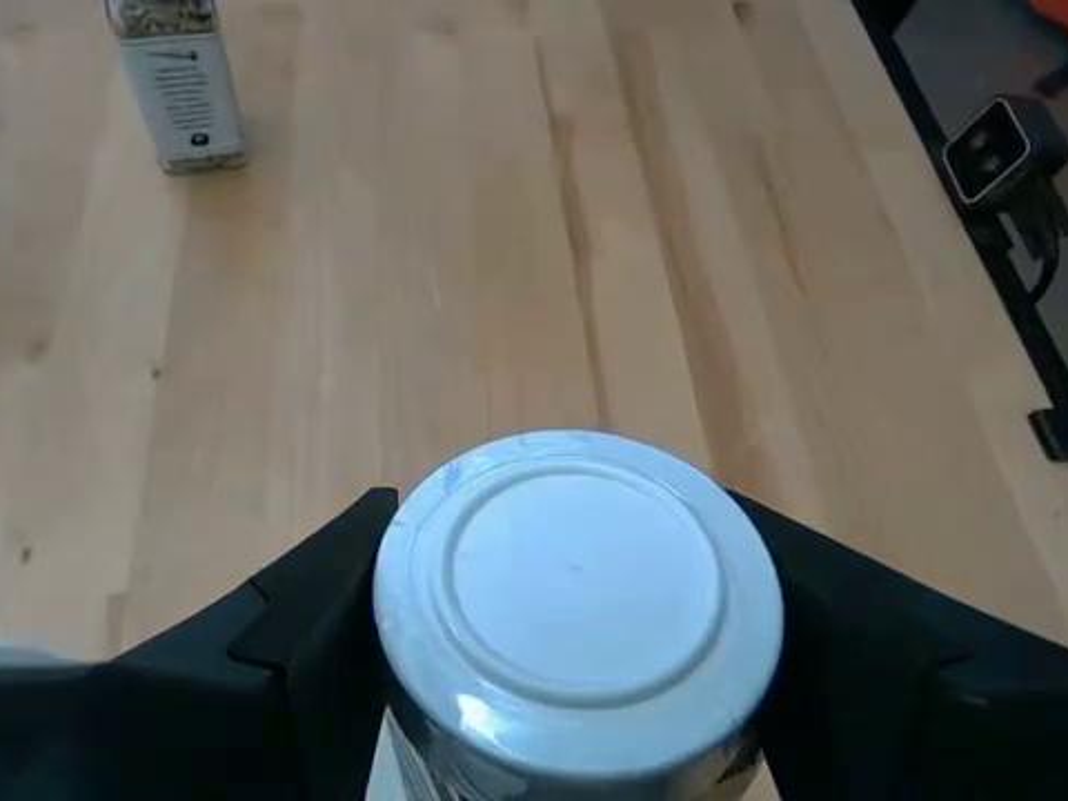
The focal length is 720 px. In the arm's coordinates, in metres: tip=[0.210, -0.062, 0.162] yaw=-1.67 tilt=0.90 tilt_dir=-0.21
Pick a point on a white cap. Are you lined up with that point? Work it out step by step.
White cap: at (577, 601)
Spot straight below the gripper: (548, 533)
Offset right in the picture ≈ -0.004 m
Offset up in the picture ≈ -0.020 m
Picture right, in the arm's axes = (cos(yaw), sin(yaw)) = (cos(-1.67), sin(-1.67)) = (-0.099, -0.995)
Picture up, in the arm's axes = (-sin(yaw), cos(yaw)) = (0.995, -0.099)
Move = offset right × picture right + offset up × picture up = -0.004 × (-0.099, -0.995) + (-0.020) × (0.995, -0.099) = (-0.020, 0.006) m
Target = tip + move = (0.210, -0.062) + (-0.020, 0.006) = (0.190, -0.056) m
Length of the move = √((-0.020)² + 0.006²) = 0.021 m
Lined up (within 0.02 m)? 0.021 ≥ 0.02, so no
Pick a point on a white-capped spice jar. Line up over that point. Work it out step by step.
White-capped spice jar: at (167, 74)
Spot straight below the gripper: (548, 533)
Offset right in the picture ≈ -0.131 m
Offset up in the picture ≈ 0.240 m
Picture right, in the arm's axes = (cos(yaw), sin(yaw)) = (cos(-1.67), sin(-1.67)) = (-0.099, -0.995)
Picture up, in the arm's axes = (-sin(yaw), cos(yaw)) = (0.995, -0.099)
Move = offset right × picture right + offset up × picture up = -0.131 × (-0.099, -0.995) + 0.240 × (0.995, -0.099) = (0.252, 0.107) m
Target = tip + move = (0.210, -0.062) + (0.252, 0.107) = (0.462, 0.045) m
Length of the move = √(0.252² + 0.107²) = 0.274 m
Lined up to begin with (within 0.02 m)? 0.274 ≥ 0.02, so no
